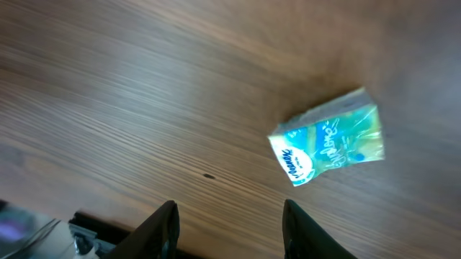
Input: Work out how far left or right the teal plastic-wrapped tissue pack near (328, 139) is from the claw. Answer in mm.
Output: Something like 67 millimetres to the right.
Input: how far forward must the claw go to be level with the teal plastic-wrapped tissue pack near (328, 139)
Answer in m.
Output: Estimated 0.069 metres.
